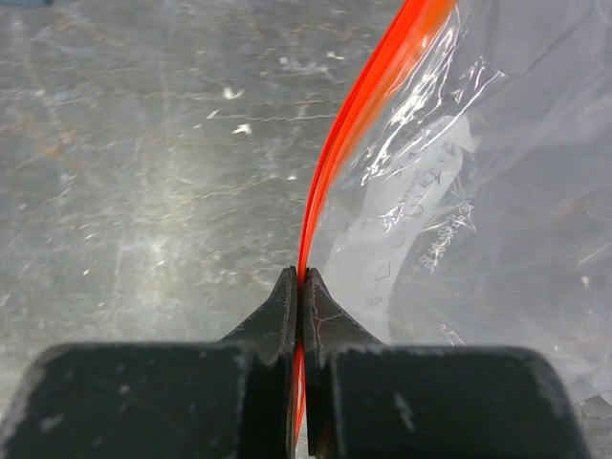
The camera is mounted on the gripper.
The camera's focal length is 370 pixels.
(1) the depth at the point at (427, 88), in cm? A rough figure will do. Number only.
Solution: 25
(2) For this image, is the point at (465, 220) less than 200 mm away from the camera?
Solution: nope
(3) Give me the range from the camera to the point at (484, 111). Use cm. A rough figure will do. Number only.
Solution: 25
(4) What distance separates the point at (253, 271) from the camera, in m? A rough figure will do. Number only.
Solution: 0.27
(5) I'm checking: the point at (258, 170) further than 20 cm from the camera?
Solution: yep
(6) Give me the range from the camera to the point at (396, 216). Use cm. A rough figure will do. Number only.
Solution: 26
